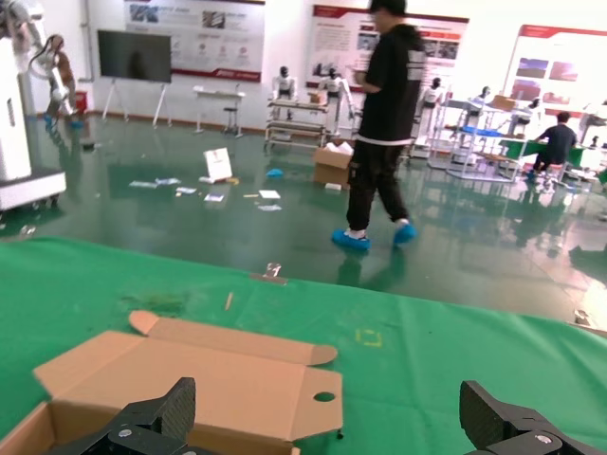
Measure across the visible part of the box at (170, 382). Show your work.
True size ≈ 32.0 cm
Opposite edges: (42, 382), (341, 382)
Size in pixels = 341 - 42 = 299 px
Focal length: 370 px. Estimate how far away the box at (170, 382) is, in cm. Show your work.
Distance from the camera = focal length × true size / size in pixels = 370 × 32.0 / 299 = 39.6 cm
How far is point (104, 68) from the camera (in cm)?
637.2
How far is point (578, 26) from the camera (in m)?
5.803
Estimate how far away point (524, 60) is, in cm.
592.0
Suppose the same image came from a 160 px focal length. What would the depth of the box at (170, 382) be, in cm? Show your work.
Distance from the camera = focal length × true size / size in pixels = 160 × 32.0 / 299 = 17.1 cm
